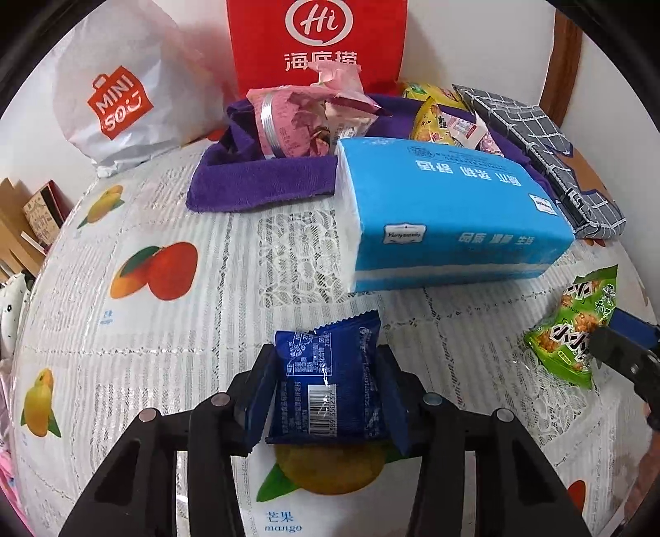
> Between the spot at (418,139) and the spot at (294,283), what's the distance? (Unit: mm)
182 millimetres.
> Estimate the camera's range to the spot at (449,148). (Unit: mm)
134 millimetres.
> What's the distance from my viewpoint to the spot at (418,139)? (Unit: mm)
201 millimetres.
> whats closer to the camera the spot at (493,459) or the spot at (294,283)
The spot at (493,459).
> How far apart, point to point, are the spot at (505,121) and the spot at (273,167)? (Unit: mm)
325 millimetres.
